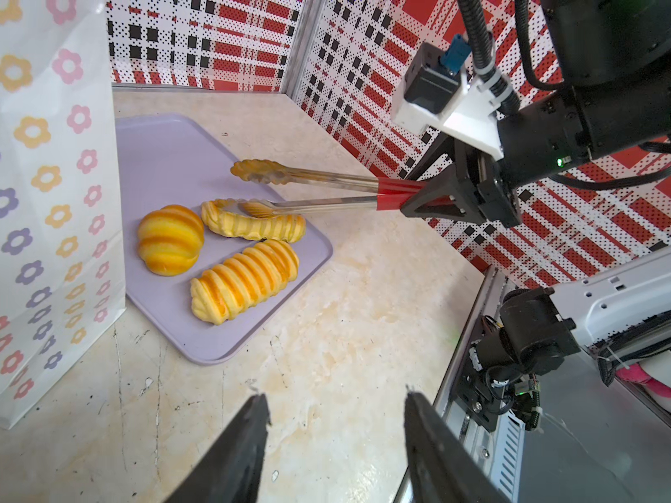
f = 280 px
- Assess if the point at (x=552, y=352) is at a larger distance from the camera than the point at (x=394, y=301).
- No.
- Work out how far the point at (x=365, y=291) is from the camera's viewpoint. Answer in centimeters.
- Around 45.9cm.
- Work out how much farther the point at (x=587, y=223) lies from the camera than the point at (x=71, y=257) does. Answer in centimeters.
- Around 38.9cm.
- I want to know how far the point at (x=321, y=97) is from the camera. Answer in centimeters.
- Around 81.2cm.
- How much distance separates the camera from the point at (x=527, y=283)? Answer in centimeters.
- Around 67.6cm.
